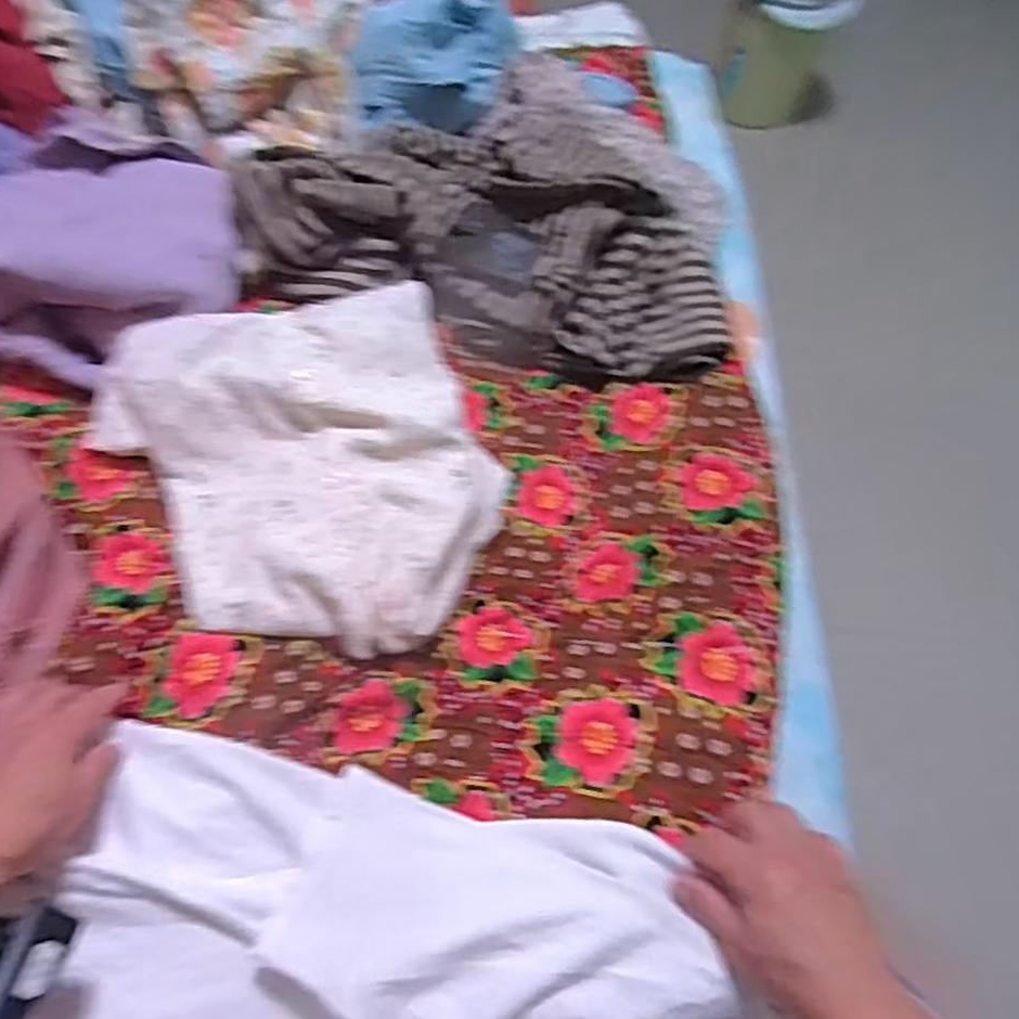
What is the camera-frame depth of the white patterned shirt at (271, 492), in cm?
61.2
